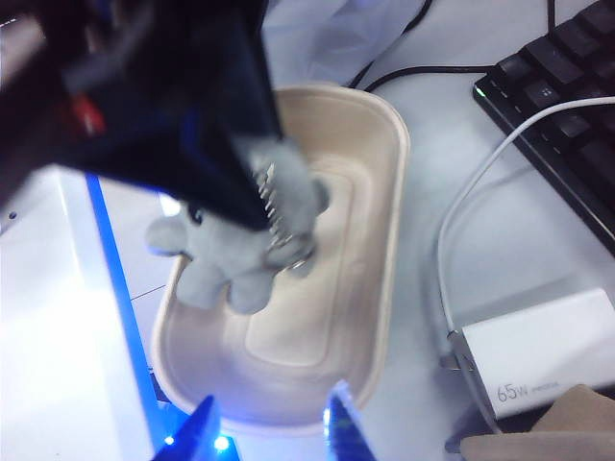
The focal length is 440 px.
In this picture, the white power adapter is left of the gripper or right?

right

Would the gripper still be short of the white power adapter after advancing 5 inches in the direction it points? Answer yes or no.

no

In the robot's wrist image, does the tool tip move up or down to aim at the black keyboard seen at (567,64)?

up

